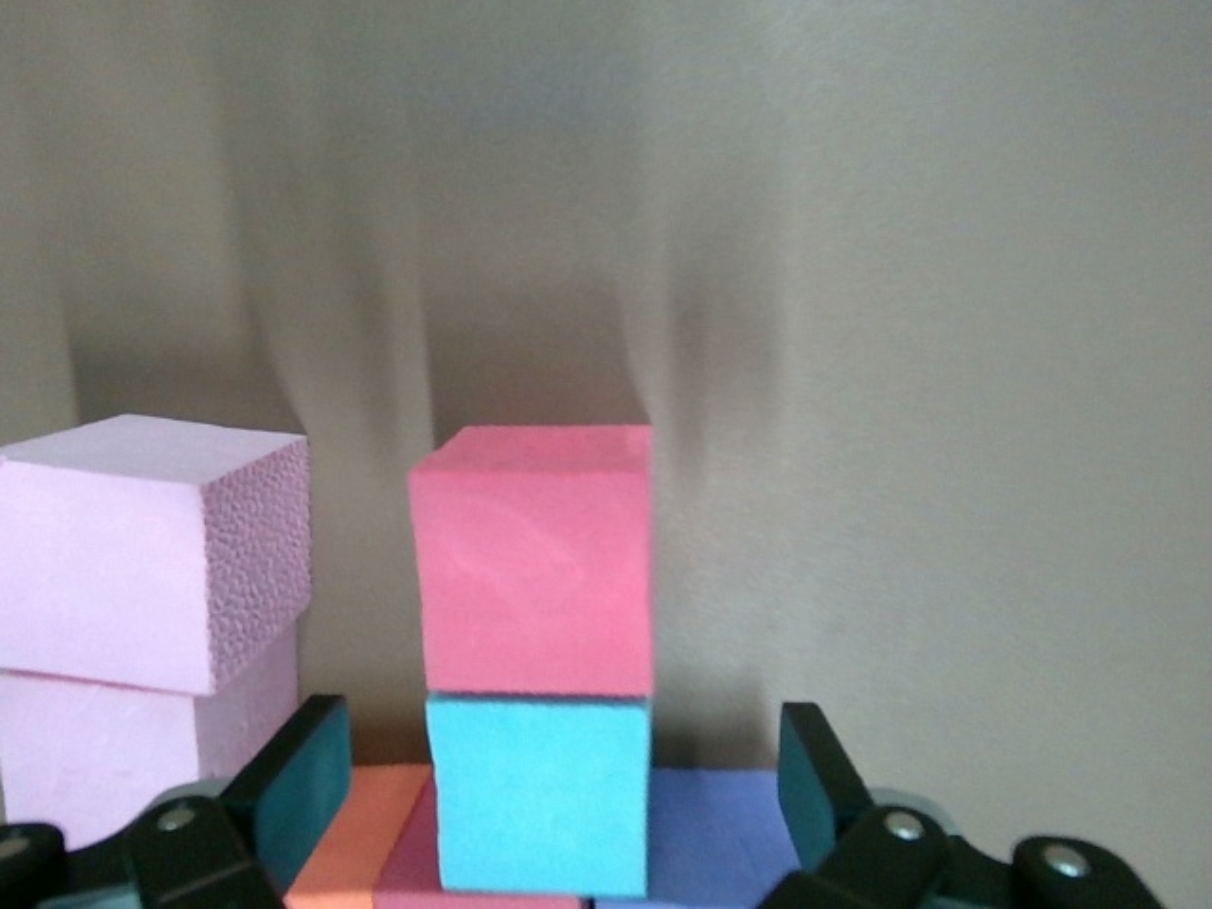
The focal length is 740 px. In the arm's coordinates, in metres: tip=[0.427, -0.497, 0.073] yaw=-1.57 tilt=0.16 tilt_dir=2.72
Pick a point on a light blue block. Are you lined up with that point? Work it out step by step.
Light blue block: at (540, 777)
Spot straight below the gripper: (577, 685)
Error right in the picture: about -0.011 m
Error up in the picture: about -0.028 m
Picture right, in the arm's axes = (cos(yaw), sin(yaw)) = (cos(-1.57), sin(-1.57)) = (0.001, -1.000)
Picture up, in the arm's axes = (-sin(yaw), cos(yaw)) = (1.000, 0.001)
Move = error right * picture right + error up * picture up = -0.011 * (0.001, -1.000) + (-0.028) * (1.000, 0.001) = (-0.028, 0.011) m
New position = tip + move = (0.427, -0.497) + (-0.028, 0.011) = (0.399, -0.486) m
Distance to move = sqrt((-0.028)^2 + 0.011^2) = 0.030 m
Lined up (within 0.02 m)? 0.030 >= 0.02, so no
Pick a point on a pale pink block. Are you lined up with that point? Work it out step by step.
Pale pink block: at (158, 534)
Spot straight below the gripper: (577, 685)
Error right in the picture: about -0.106 m
Error up in the picture: about 0.040 m
Picture right, in the arm's axes = (cos(yaw), sin(yaw)) = (cos(-1.57), sin(-1.57)) = (0.001, -1.000)
Picture up, in the arm's axes = (-sin(yaw), cos(yaw)) = (1.000, 0.001)
Move = error right * picture right + error up * picture up = -0.106 * (0.001, -1.000) + 0.040 * (1.000, 0.001) = (0.040, 0.106) m
New position = tip + move = (0.427, -0.497) + (0.040, 0.106) = (0.467, -0.391) m
Distance to move = sqrt(0.040^2 + 0.106^2) = 0.113 m
Lined up (within 0.02 m)? 0.113 >= 0.02, so no
